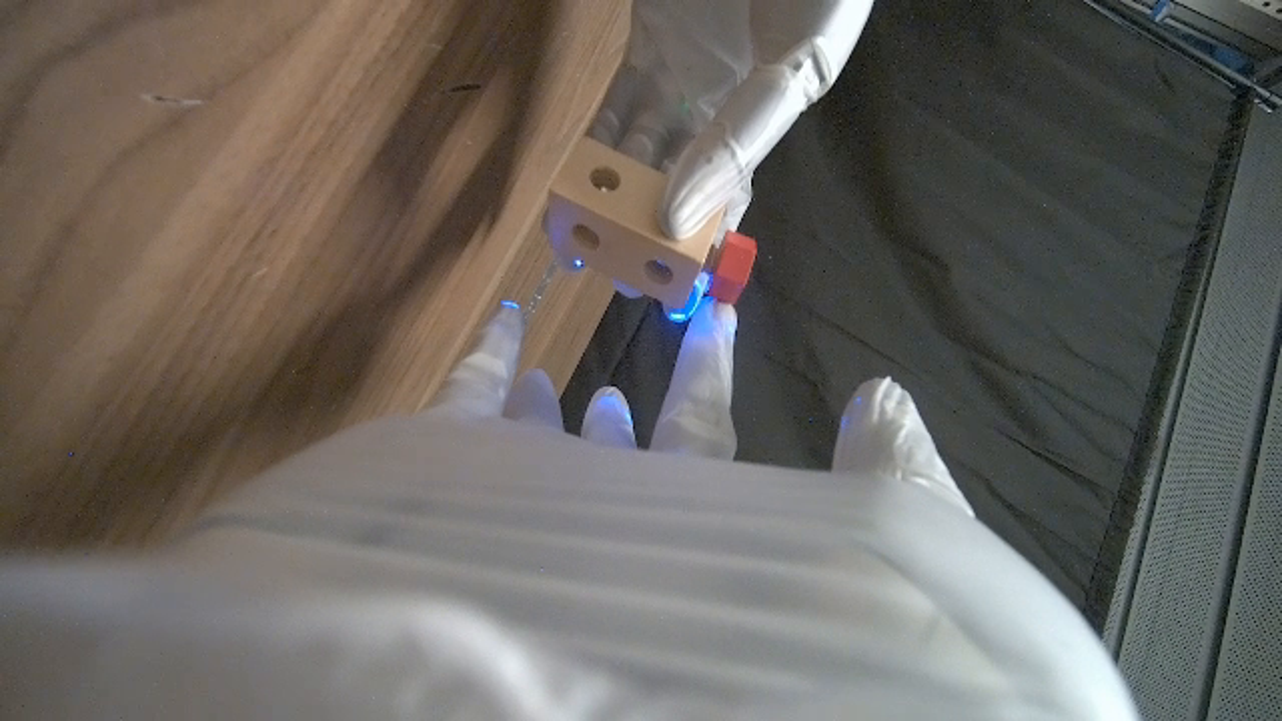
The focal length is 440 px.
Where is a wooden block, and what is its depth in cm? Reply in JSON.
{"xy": [607, 189], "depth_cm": 15.2}
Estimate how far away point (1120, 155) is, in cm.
73.5
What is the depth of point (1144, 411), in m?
0.678
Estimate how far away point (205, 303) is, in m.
0.142
